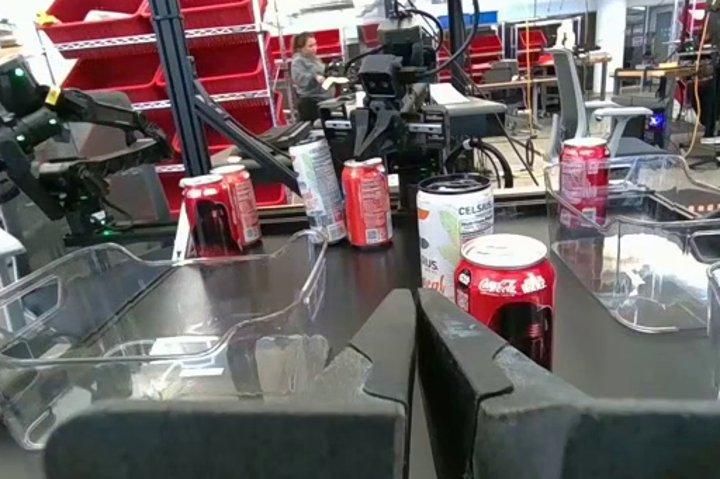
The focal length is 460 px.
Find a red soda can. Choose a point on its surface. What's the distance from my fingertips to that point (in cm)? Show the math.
Where the fingertips would meet: pixel (413, 309), depth ≈ 10.9 cm
Red soda can: pixel (235, 173), depth ≈ 69.0 cm
Ahead = object depth - fingertip depth = 69.0 - 10.9 = 58.1 cm
Right of the fingertips ≈ -21.2 cm
Down from the fingertips ≈ -10.7 cm
Distance = √(ahead² + right² + down²) = √(58.1² + (-21.2)² + (-10.7)²) = 62.8 cm
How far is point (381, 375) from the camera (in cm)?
6.5
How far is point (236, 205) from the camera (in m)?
0.688
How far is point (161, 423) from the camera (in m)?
0.035
